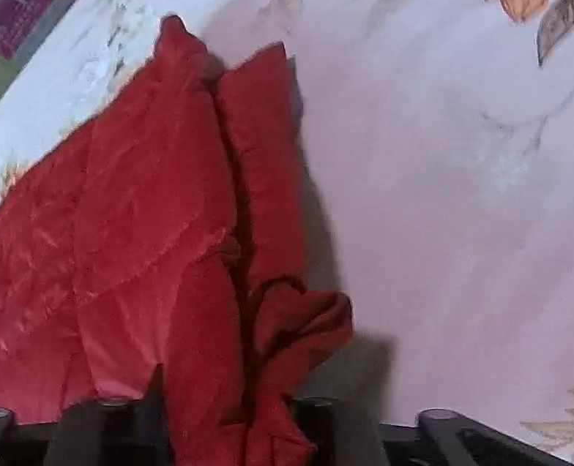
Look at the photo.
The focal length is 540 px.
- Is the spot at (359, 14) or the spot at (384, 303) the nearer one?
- the spot at (384, 303)
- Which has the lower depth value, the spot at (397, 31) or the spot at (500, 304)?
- the spot at (500, 304)
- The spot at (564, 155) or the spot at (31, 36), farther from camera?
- the spot at (31, 36)
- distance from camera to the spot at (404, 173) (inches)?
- about 7.3 inches
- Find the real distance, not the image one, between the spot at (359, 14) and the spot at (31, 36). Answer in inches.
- about 91.7 inches
